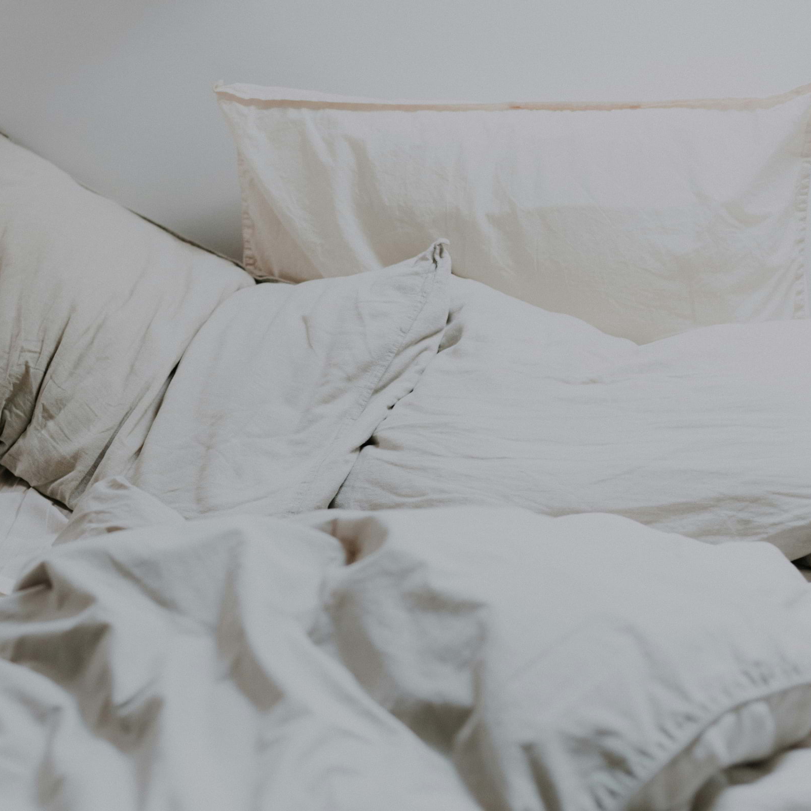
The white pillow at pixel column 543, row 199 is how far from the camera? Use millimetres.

1267

